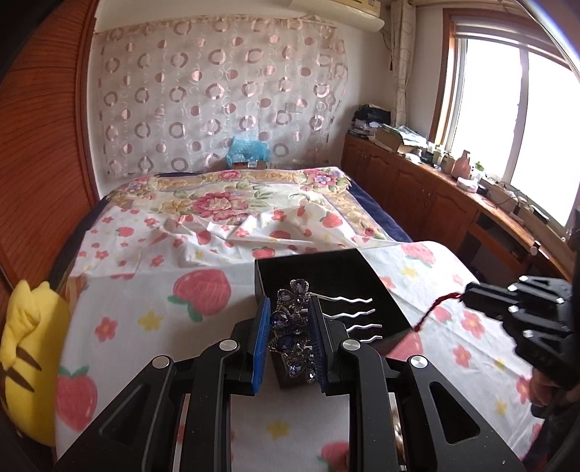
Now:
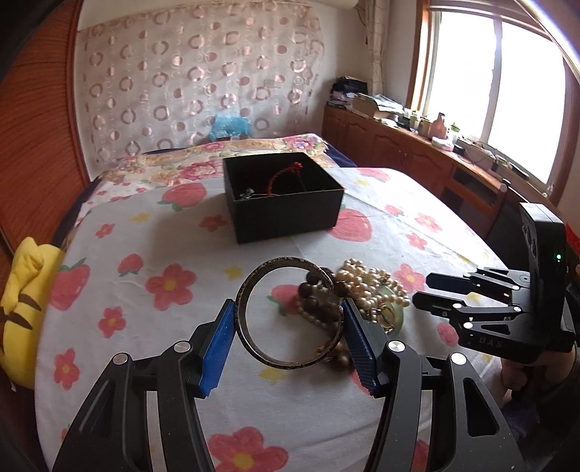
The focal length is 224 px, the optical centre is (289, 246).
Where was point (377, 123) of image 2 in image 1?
[401, 158]
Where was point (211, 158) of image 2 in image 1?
[227, 188]
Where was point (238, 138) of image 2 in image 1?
[256, 164]
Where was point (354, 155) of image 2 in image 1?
[374, 191]
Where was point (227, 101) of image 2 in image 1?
[246, 123]
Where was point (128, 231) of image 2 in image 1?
[135, 341]
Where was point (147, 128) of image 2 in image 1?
[162, 145]
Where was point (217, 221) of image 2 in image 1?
hidden
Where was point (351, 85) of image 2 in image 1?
[375, 114]
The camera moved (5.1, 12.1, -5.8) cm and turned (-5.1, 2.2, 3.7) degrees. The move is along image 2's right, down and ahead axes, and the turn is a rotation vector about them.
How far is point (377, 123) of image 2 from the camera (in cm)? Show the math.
In image 1: (401, 158)
Lens distortion: too large to triangulate
Depth ≈ 145.9 cm
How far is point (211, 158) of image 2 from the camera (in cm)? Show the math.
In image 1: (227, 188)
Lens distortion: too large to triangulate
Depth ≈ 115.3 cm
